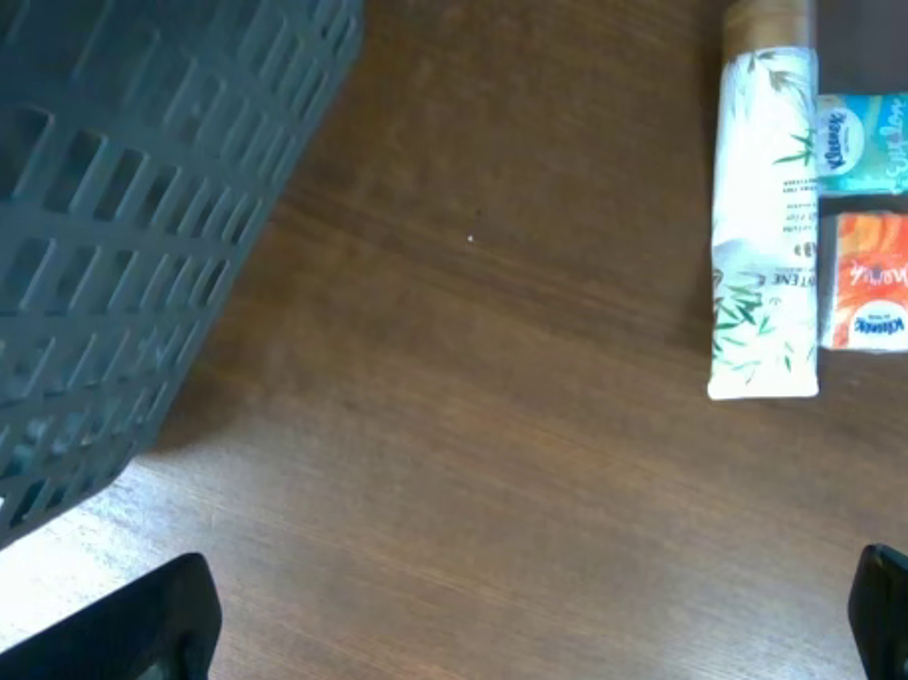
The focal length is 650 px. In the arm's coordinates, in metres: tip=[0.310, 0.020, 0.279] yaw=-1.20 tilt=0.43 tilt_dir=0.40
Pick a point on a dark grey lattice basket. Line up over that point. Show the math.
Dark grey lattice basket: at (112, 117)
Where the gripper would land: (545, 402)
Error right in the image: about -0.135 m
Error up in the image: about 0.105 m
Image right, in the arm's axes = (cos(yaw), sin(yaw)) = (cos(-1.20), sin(-1.20)) = (0.362, -0.932)
Image up, in the arm's axes = (-sin(yaw), cos(yaw)) = (0.932, 0.362)
Move = error right * image right + error up * image up = -0.135 * (0.362, -0.932) + 0.105 * (0.932, 0.362) = (0.049, 0.164) m
Goal = tip + move = (0.310, 0.020) + (0.049, 0.164) = (0.359, 0.184) m
Length of the move = sqrt(0.049^2 + 0.164^2) = 0.171 m
Already lined up (within 0.02 m)? 0.171 >= 0.02, so no
